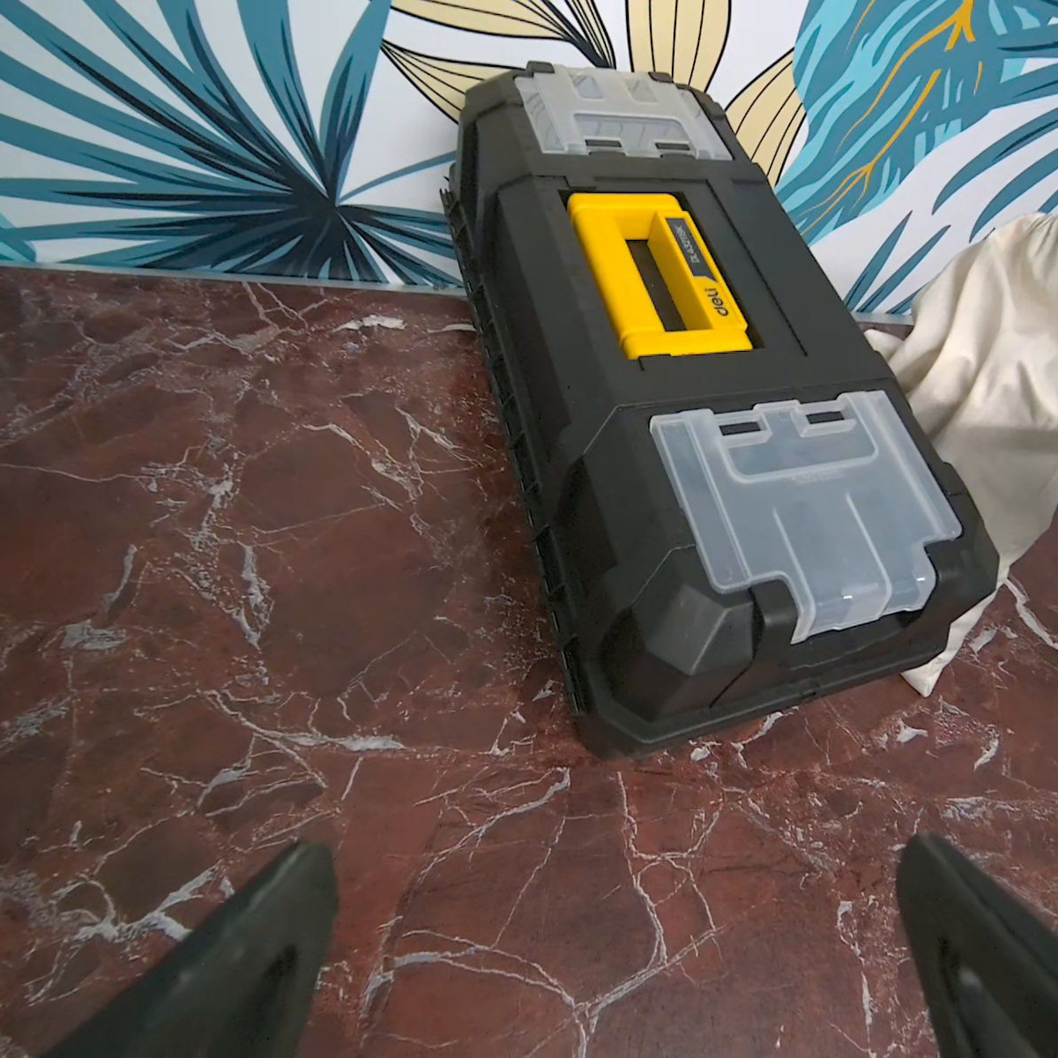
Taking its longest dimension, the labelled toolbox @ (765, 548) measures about 40.1 centimetres.
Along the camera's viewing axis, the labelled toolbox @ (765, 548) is 24.1 centimetres out.
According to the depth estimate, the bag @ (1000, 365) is 29.8 centimetres from the camera.
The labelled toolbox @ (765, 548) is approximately 20.4 centimetres in width.
